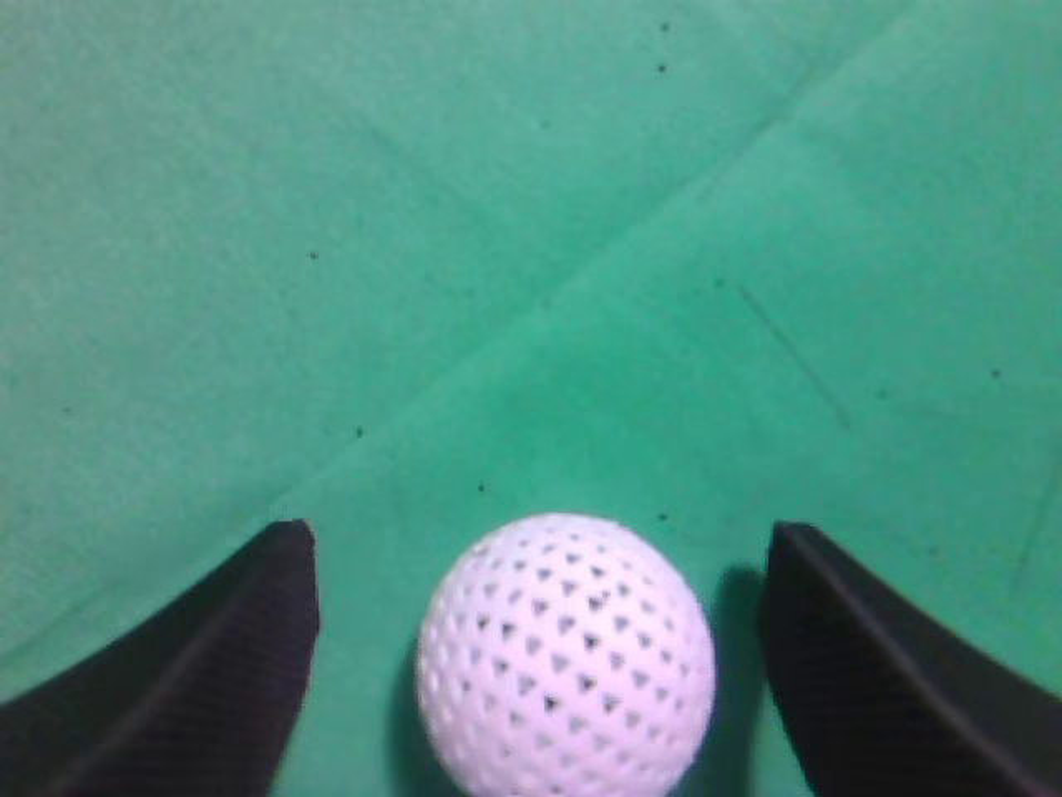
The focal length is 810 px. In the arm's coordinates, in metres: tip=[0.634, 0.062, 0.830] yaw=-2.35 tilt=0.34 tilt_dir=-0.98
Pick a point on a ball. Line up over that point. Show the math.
Ball: pixel (563, 651)
Where the gripper would land: (546, 585)
Gap right in the picture ~ -0.001 m
Gap up in the picture ~ -0.001 m
Picture right, in the arm's axes = (cos(yaw), sin(yaw)) = (cos(-2.35), sin(-2.35)) = (-0.703, -0.711)
Picture up, in the arm's axes = (-sin(yaw), cos(yaw)) = (0.711, -0.703)
Move = gap right * picture right + gap up * picture up = -0.001 * (-0.703, -0.711) + (-0.001) * (0.711, -0.703) = (0.000, 0.001) m
Target = tip + move = (0.634, 0.062) + (0.000, 0.001) = (0.634, 0.063) m
Distance to move = sqrt(0.000**2 + 0.001**2) = 0.001 m
Lined up before moving (within 0.02 m)? 0.001 < 0.02, so yes
